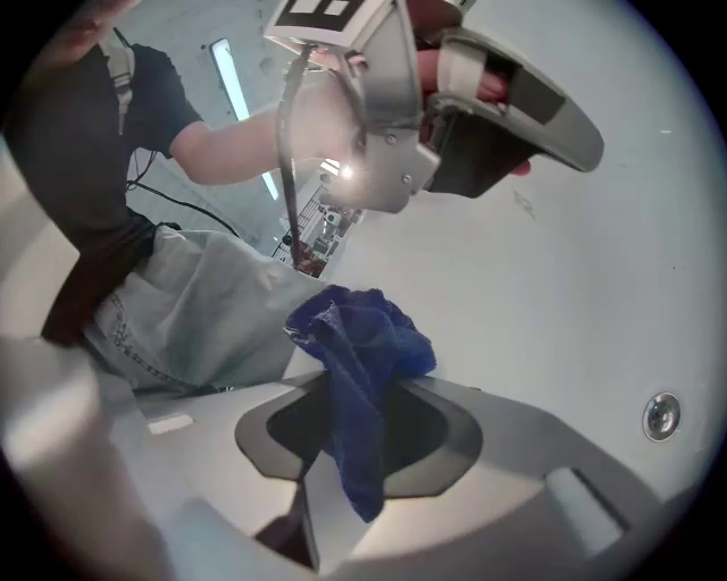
[request] I'd like the distance from the camera to the surface at (x=408, y=356). Reply in plain English.
[reply] The surface at (x=408, y=356) sits about 10.0 cm away.
[request] Which has the larger depth value, the surface at (x=373, y=162) or the surface at (x=340, y=195)? Reply in plain English.
[reply] The farther one is the surface at (x=340, y=195).
[request] What's the depth of the surface at (x=400, y=355) in this frame? Reply in plain English.
[reply] 9.9 cm or so.
[request] Please tell me the depth of the surface at (x=360, y=329) as seen from the camera. Reply in plain English.
[reply] I'd say 10.0 cm.
[request] Could you check if the surface at (x=354, y=362) is closer to the camera than 5 cm? (yes/no)
[reply] No
[request] From this vantage point, how far off is the surface at (x=410, y=387)? Reply in plain English.
[reply] The surface at (x=410, y=387) sits about 7.9 cm away.
